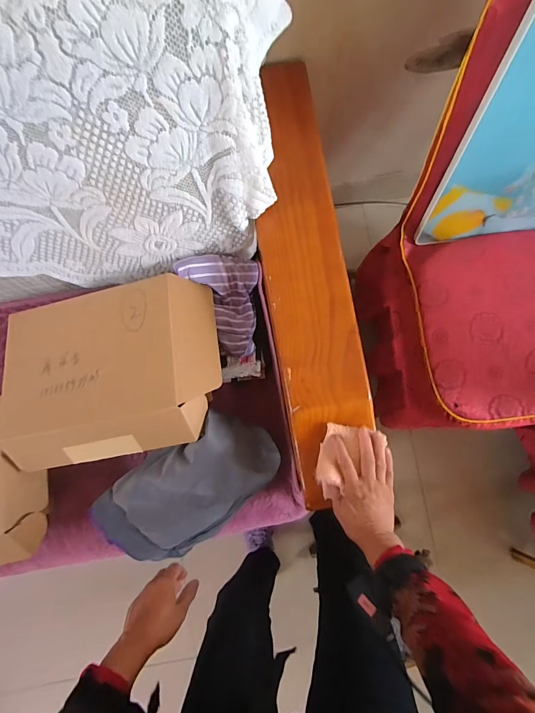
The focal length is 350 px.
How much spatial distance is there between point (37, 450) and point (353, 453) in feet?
1.930

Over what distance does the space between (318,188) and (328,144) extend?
0.384 metres

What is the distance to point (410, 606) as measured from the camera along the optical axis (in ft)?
1.332

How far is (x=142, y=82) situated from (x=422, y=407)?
77.0 centimetres

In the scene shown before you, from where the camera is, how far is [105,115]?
0.430 meters

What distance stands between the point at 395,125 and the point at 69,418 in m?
1.004

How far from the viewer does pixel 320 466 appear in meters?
0.559

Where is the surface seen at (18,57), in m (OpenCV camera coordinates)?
(-0.261, -0.312, 0.371)

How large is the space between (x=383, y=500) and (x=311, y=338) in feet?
0.900

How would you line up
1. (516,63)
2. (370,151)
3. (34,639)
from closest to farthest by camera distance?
(516,63), (370,151), (34,639)

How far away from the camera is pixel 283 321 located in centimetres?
59.8

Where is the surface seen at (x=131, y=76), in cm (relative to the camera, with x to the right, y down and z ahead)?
(-15.2, -31.3, 39.7)

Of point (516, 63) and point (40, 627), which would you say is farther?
point (40, 627)

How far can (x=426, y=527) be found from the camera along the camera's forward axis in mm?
1114

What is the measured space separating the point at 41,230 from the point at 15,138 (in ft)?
0.554

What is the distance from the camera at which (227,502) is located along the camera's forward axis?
70.9 centimetres

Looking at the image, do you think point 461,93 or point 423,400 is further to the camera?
point 423,400

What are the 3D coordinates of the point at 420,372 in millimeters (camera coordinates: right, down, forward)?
(340, 36, 790)

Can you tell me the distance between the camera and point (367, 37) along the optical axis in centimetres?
64.6

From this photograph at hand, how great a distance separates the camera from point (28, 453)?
67.7 cm

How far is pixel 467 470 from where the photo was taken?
1382 mm

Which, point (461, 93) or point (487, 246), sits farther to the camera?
point (487, 246)

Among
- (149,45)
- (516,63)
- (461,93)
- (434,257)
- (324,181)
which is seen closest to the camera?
(149,45)
